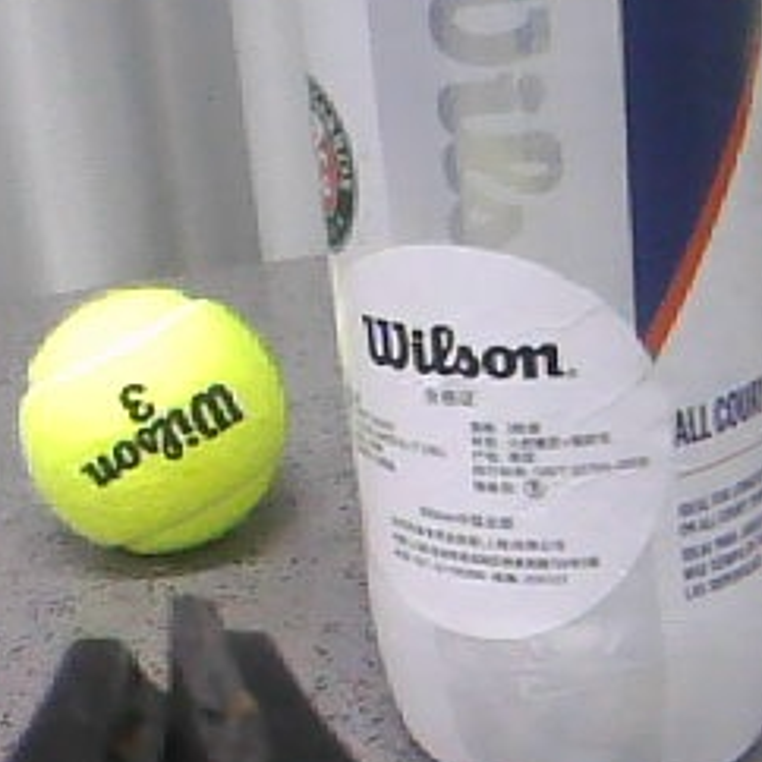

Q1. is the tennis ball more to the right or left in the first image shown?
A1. Left

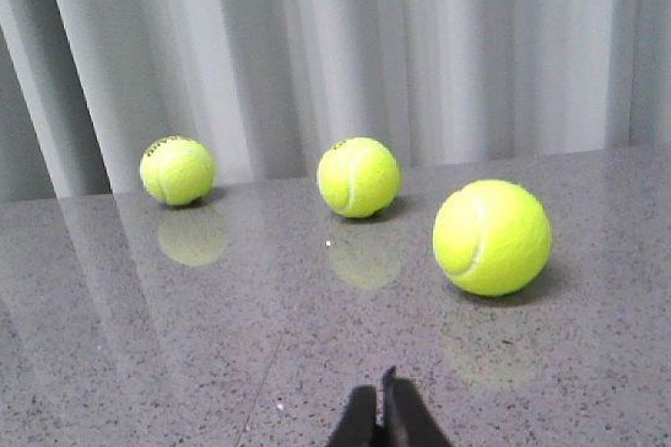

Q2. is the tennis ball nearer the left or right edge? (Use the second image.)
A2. Right

